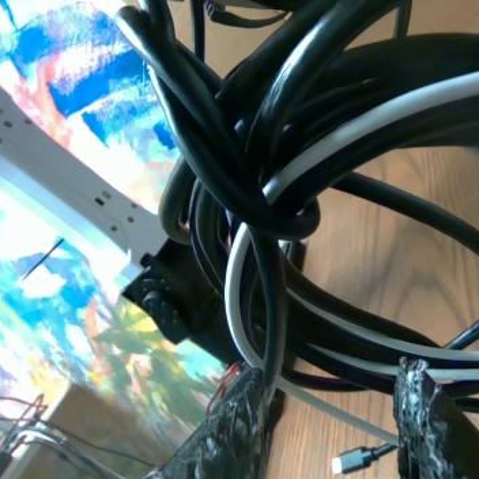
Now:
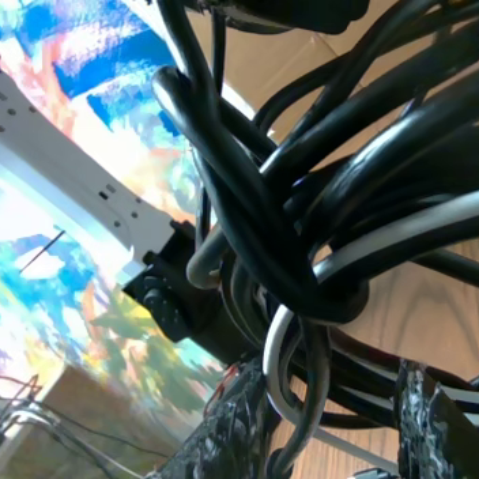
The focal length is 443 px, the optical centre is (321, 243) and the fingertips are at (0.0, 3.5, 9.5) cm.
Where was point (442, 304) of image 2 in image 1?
[433, 290]
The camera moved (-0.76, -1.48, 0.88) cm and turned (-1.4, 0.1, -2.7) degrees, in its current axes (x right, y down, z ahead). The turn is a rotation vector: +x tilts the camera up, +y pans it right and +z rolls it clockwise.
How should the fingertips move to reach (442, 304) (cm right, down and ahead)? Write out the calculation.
Same point in image 1: (433, 290)
Lens distortion: small
With the camera's turn undone = (433, 290) rotated by (1.4, -0.1, 2.7) degrees = (430, 284)
Disparity in y = 284 - 304 = -20 px
Pixels from centre = 284 - 243 = 41 px
Depth = (focal length * move down - pixels from centre * move ahead) / disparity = (443 * (-1.48) - 41 * 0.88) / (-20) = (-655.64 - 36.08) / (-20) = -691.72 / (-20) = 34.6 cm
Right of the camera = (x - centre x) * depth / focal length = (442 - 321) * 34.6 / 443 = 9.5 cm
Down from the camera = (y - centre y) * depth / focal length = (304 - 243) * 34.6 / 443 = 4.8 cm
Offset = (right, down, depth) - fingertips = (9.5, 4.8, 34.6) - (0.0, 3.5, 9.5) = (9.5, 1.3, 25.1) cm
Between the fingers? no
